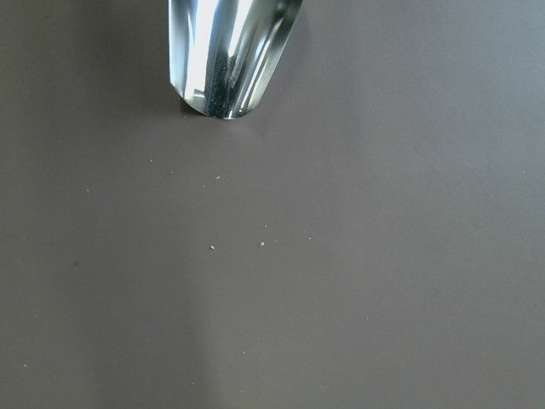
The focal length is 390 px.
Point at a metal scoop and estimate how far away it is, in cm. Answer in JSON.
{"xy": [227, 43], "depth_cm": 29.3}
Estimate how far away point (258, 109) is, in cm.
31.6
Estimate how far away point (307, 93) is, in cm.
31.8
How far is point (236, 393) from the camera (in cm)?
31.6
